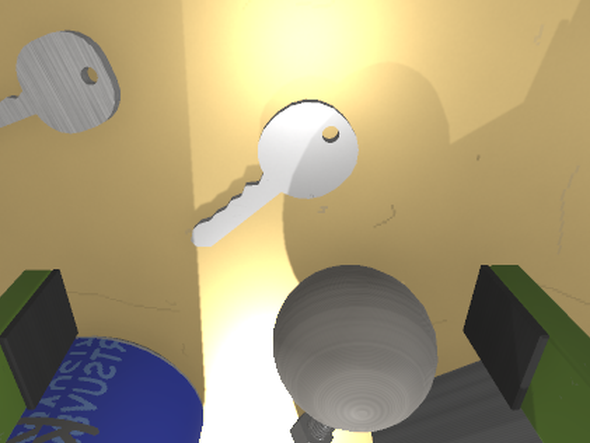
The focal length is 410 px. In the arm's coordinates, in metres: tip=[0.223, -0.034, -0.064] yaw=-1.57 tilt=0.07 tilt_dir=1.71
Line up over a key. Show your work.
Key: at (289, 164)
Spot straight below the gripper: (270, 267)
Error right in the image: about 0.005 m
Error up in the image: about 0.032 m
Image right, in the arm's axes = (cos(yaw), sin(yaw)) = (cos(-1.57), sin(-1.57)) = (0.001, -1.000)
Image up, in the arm's axes = (-sin(yaw), cos(yaw)) = (1.000, 0.001)
Move = error right * image right + error up * image up = 0.005 * (0.001, -1.000) + 0.032 * (1.000, 0.001) = (0.032, -0.005) m
Goal = tip + move = (0.223, -0.034) + (0.032, -0.005) = (0.255, -0.039) m
Distance to move = sqrt(0.032^2 + (-0.005)^2) = 0.032 m
Lined up to begin with (within 0.02 m)? 0.032 >= 0.02, so no
